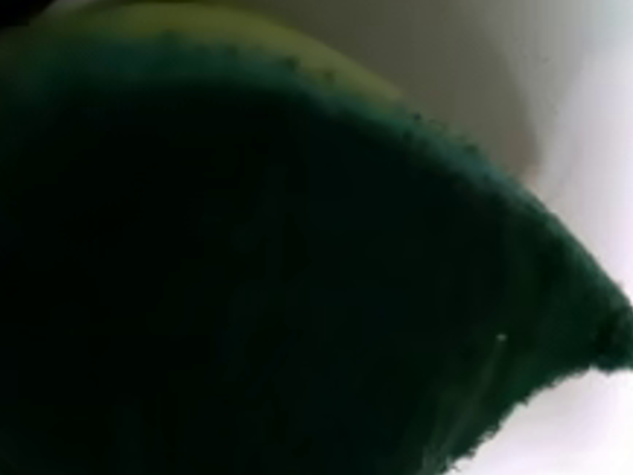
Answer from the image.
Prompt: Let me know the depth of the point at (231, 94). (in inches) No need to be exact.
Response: 3 in

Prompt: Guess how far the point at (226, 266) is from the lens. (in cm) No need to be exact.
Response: 9 cm

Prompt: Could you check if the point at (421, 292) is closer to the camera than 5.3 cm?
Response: Nope

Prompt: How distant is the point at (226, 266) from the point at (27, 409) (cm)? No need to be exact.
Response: 2 cm

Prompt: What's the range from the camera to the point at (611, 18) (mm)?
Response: 107 mm

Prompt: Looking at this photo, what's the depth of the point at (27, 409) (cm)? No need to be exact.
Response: 9 cm

